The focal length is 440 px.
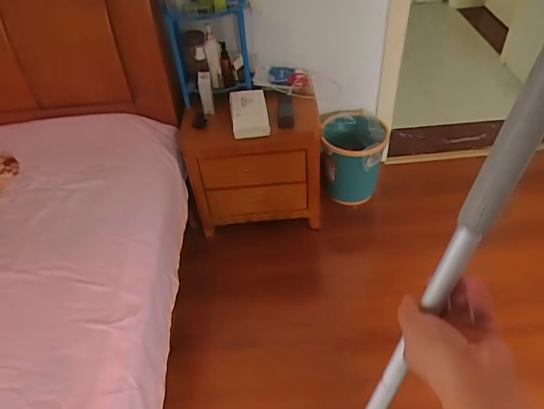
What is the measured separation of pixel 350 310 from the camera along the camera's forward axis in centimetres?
161.3

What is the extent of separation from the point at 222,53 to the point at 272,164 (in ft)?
1.59

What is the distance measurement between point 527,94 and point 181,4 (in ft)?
5.01

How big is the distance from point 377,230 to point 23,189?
1.45 m

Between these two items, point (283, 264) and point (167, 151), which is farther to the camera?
point (283, 264)

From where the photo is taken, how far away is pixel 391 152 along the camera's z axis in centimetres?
243.9

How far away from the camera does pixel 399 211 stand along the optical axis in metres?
2.12

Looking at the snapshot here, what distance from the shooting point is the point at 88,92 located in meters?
1.64

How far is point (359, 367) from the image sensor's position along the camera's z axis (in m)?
1.50

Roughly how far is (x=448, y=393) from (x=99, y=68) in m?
1.58

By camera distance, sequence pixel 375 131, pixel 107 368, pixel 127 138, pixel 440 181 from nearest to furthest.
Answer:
pixel 107 368
pixel 127 138
pixel 375 131
pixel 440 181

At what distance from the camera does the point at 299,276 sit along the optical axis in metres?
1.93

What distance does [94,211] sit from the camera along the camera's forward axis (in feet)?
4.20

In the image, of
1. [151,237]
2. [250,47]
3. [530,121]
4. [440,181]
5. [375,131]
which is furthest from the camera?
[440,181]

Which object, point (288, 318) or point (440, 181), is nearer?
point (288, 318)

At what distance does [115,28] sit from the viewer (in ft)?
4.83

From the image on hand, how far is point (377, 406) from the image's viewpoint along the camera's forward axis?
532 millimetres

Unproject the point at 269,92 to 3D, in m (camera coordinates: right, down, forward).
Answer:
(-0.009, -0.454, 1.786)

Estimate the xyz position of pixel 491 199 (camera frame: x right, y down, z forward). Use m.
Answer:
(0.182, -0.004, 0.363)

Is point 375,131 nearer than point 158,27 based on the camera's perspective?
No

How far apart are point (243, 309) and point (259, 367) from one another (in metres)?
0.21

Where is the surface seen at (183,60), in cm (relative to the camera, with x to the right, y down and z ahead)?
(-34.1, -55.8, 170.1)

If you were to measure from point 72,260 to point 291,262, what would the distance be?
1.00 metres
